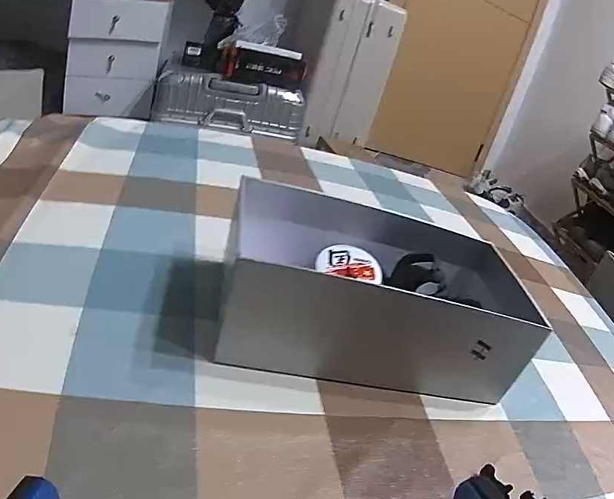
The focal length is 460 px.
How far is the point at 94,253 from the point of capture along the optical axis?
0.277 m

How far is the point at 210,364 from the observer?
0.224 meters

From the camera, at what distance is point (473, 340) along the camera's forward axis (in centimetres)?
23.7

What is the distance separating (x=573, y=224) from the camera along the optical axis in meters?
1.651

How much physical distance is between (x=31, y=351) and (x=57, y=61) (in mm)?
1850

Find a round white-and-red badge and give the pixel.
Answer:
[349,269]

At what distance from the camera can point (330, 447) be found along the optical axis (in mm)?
201

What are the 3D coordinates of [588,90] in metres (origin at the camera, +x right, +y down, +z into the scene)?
(1.364, -0.848, 1.848)

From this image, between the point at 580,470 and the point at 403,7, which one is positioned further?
the point at 403,7

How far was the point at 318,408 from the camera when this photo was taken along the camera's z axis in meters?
0.220

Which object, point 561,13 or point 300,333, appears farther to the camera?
point 561,13

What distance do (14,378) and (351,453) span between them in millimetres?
165

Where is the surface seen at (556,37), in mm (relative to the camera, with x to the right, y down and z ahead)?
(1352, -1226, 2057)

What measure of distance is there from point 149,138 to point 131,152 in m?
0.053

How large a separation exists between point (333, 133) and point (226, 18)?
26.33 inches

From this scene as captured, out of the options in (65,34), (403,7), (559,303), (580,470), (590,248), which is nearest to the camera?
(580,470)

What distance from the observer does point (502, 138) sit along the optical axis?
242.7cm

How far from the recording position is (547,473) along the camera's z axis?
0.226 m
